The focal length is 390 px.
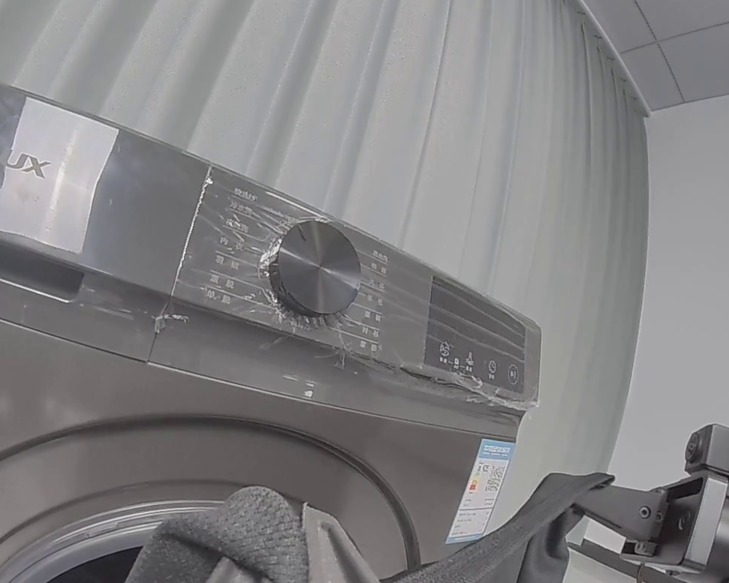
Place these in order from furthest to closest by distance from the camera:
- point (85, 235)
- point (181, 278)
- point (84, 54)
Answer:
point (84, 54) > point (181, 278) > point (85, 235)

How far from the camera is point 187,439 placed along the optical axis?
0.21 m

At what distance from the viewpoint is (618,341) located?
6.473 feet

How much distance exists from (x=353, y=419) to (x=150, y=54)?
0.79 metres

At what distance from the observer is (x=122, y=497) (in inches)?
7.41

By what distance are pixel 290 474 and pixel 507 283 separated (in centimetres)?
116.1

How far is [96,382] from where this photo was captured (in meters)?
0.17

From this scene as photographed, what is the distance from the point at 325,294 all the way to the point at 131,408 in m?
0.13

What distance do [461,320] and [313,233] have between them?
0.16 metres

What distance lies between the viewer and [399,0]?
3.443 ft

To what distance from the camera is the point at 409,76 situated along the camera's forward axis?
41.23 inches

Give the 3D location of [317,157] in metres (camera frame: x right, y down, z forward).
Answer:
(-0.101, -0.307, 0.861)

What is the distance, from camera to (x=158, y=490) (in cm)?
20.2

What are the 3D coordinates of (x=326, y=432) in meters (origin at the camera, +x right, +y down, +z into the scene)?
(-0.025, 0.097, 0.259)

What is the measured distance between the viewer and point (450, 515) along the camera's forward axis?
34.3 cm

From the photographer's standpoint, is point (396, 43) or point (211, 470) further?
point (396, 43)

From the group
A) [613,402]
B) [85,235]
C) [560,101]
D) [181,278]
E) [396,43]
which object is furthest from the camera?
[613,402]

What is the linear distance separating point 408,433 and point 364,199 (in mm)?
724

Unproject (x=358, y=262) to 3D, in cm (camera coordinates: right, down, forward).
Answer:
(-0.4, -1.9, 25.6)

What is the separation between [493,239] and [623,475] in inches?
70.54

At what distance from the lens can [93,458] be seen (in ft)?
0.58

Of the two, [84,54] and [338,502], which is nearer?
[338,502]

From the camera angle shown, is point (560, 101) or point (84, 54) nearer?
point (84, 54)
